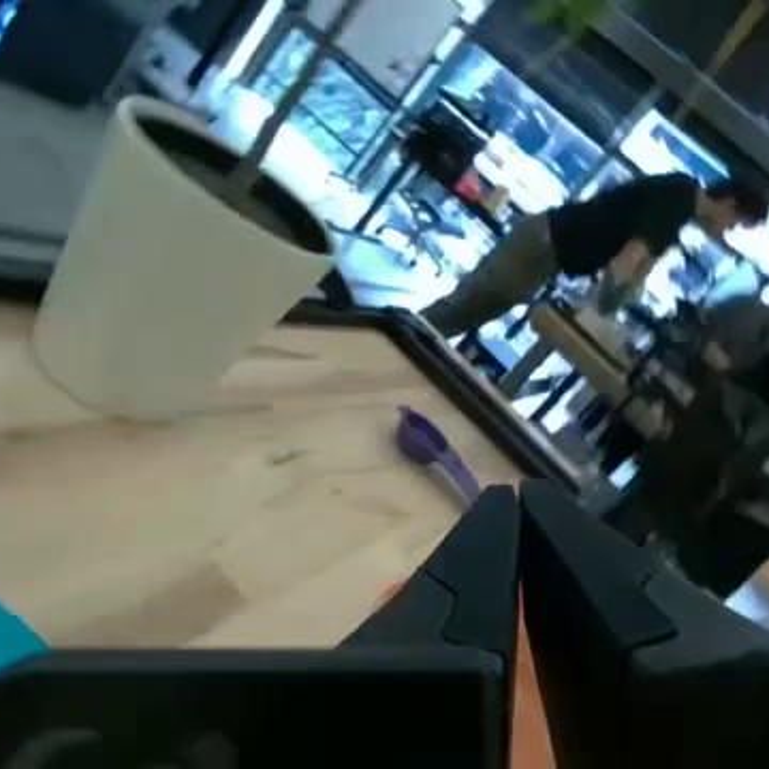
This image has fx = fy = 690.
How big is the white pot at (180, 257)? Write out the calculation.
Physical span ≈ 14.8 cm
Opposite edges: (71, 397), (233, 174)
Span in the image = √((233 - 71)² + (397 - 174)²) = 276 px
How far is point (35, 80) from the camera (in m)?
3.108
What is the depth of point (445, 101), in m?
4.406
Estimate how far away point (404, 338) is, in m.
0.880
